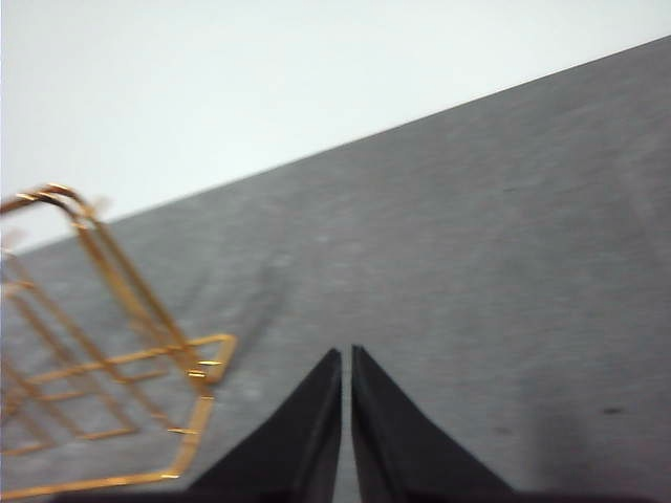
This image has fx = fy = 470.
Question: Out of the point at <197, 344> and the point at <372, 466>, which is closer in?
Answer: The point at <372, 466>.

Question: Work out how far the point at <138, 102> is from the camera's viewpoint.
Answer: 68.1 centimetres.

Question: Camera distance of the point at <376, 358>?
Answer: 31.3 centimetres.

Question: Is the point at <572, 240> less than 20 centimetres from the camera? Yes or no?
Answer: No.

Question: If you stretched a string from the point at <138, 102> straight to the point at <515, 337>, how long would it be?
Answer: 62.0 centimetres.

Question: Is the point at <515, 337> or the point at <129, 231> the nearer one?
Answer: The point at <515, 337>.

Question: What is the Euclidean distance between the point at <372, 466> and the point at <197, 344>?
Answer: 34.4 centimetres.

